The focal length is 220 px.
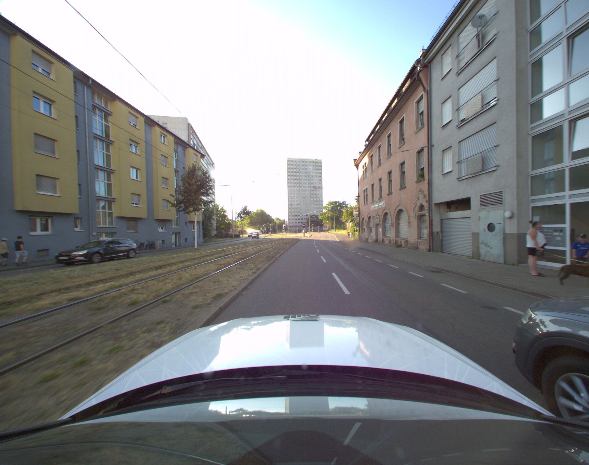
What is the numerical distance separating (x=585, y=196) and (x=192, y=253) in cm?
1978

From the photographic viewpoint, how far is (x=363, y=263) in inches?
438

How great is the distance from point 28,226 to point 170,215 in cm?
1435

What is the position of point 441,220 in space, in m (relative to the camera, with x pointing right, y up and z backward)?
(8.87, 0.68, -13.69)

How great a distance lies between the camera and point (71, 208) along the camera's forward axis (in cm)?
1704

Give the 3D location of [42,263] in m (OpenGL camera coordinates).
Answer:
(-16.96, -2.14, -14.59)

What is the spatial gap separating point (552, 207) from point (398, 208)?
35.6 ft

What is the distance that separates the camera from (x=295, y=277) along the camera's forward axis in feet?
25.2

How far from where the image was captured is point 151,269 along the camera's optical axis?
29.9 feet

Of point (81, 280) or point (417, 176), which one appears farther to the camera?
point (417, 176)

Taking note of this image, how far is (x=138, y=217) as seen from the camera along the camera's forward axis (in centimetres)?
2375

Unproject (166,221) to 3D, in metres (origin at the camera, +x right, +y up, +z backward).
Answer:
(-17.49, 1.27, -29.22)

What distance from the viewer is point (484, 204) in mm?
10017

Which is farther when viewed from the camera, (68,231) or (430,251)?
(68,231)

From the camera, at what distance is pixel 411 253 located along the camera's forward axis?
14.6m

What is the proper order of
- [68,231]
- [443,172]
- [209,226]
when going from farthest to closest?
1. [209,226]
2. [68,231]
3. [443,172]

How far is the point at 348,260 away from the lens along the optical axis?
40.5 ft

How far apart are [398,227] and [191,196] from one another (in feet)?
61.0

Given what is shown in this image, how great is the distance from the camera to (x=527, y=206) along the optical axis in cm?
857

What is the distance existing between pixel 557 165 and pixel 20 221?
2822 cm

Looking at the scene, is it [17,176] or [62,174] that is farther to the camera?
[62,174]

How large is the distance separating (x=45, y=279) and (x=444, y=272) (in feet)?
45.5

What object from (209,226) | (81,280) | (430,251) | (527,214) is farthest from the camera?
(209,226)
